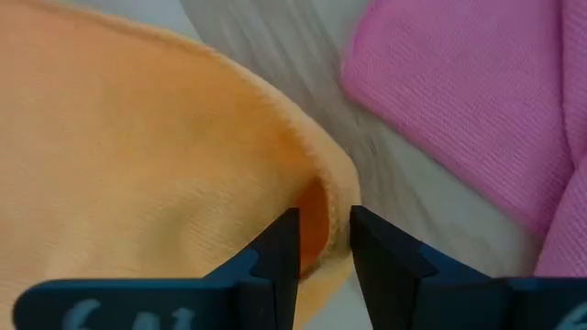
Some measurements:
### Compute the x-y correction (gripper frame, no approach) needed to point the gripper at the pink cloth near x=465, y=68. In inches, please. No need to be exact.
Right 2 in / up 2 in

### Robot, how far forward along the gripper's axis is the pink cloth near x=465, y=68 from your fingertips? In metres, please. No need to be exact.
0.03 m

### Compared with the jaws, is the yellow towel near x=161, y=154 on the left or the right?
Left

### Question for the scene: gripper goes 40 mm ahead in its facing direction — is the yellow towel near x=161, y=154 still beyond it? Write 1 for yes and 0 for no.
0

